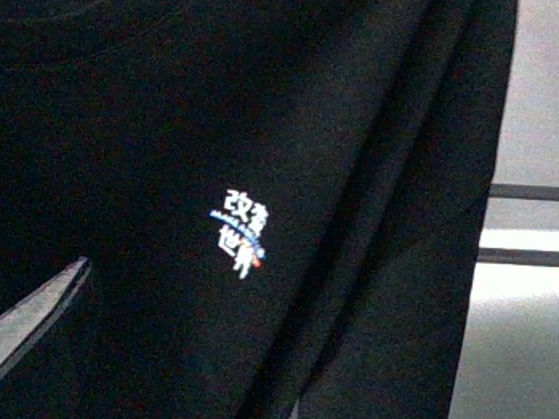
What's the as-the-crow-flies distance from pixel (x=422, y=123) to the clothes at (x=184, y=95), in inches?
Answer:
roughly 4.3 in
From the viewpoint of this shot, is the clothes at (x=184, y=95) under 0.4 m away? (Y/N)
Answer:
Y
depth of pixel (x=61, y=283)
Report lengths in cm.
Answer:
roughly 9.3 cm
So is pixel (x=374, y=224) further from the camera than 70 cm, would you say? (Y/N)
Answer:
N
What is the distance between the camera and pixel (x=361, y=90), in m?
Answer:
roughly 0.264 m
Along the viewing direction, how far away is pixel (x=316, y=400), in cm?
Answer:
roughly 37.6 cm
